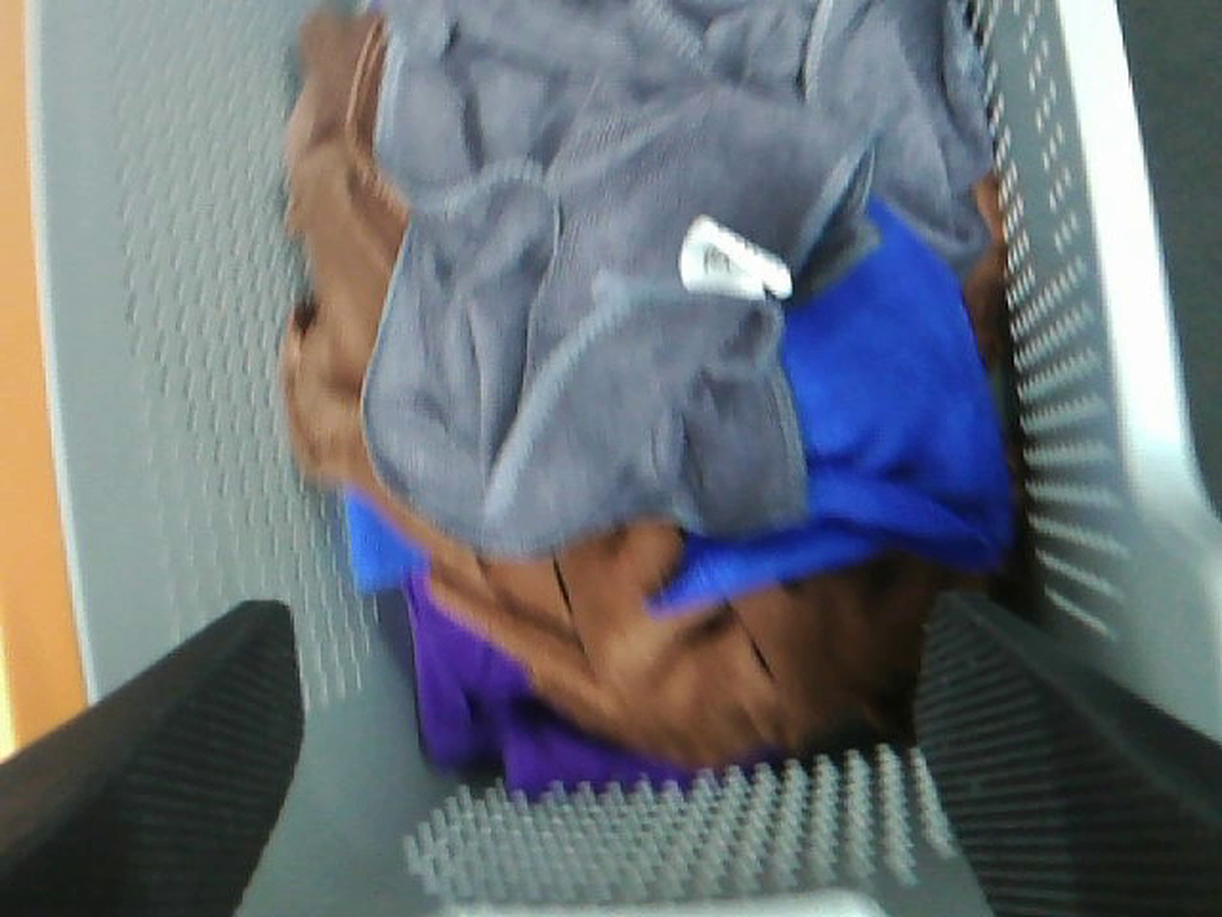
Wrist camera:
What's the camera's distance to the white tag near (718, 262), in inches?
9.5

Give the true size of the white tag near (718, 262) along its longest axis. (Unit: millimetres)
27

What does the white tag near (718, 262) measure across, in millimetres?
15

